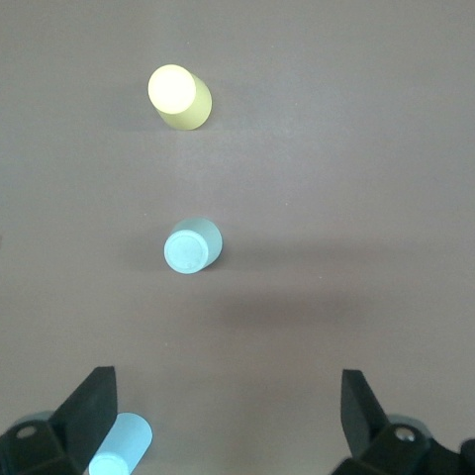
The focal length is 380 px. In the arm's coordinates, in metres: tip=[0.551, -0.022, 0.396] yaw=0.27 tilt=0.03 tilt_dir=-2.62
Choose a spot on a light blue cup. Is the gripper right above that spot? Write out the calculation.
Light blue cup: at (194, 241)
Where the gripper would land: (255, 245)
Offset right in the image ≈ -0.074 m
Offset up in the image ≈ 0.017 m
Image right, in the arm's axes = (cos(yaw), sin(yaw)) = (cos(0.27), sin(0.27)) = (0.964, 0.267)
Image up, in the arm's axes = (-sin(yaw), cos(yaw)) = (-0.267, 0.964)
Move = offset right × image right + offset up × image up = -0.074 × (0.964, 0.267) + 0.017 × (-0.267, 0.964) = (-0.076, -0.003) m
Target = tip + move = (0.551, -0.022) + (-0.076, -0.003) = (0.475, -0.025) m
Distance to move = √((-0.076)² + (-0.003)²) = 0.076 m
Lined up (within 0.02 m)? 0.076 ≥ 0.02, so no
